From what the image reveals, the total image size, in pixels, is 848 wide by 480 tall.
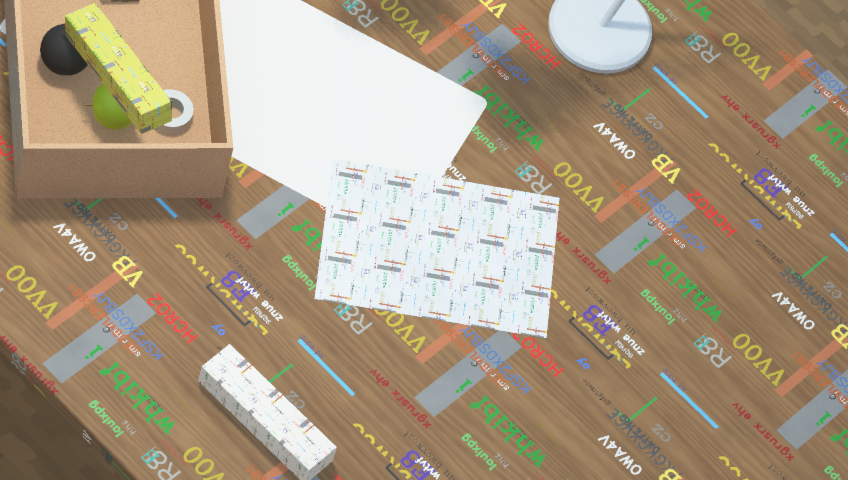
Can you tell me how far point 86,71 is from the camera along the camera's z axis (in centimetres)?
482.4

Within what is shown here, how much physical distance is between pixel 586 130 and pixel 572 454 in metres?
0.479

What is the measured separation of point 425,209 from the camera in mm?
4808

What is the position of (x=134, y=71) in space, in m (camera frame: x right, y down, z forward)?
(-0.360, -0.210, 4.683)

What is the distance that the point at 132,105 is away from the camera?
4653mm

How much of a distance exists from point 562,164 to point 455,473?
48.3 cm

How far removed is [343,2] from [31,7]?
41.1cm

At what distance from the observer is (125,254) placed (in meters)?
4.701

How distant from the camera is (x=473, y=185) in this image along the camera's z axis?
4839 mm

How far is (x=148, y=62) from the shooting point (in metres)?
4.847

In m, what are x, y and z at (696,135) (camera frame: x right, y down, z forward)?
(0.358, -0.137, 4.937)

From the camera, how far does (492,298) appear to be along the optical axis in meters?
4.758

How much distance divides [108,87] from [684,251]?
2.529 feet

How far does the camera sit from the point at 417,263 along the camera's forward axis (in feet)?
15.635
